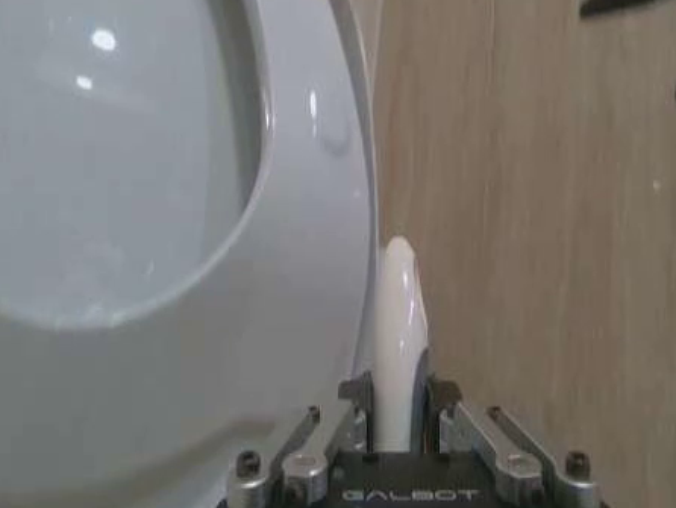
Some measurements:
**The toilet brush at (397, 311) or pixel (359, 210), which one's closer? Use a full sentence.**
For pixel (359, 210) versus the toilet brush at (397, 311), closer to the camera is the toilet brush at (397, 311).

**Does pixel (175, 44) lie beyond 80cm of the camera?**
no

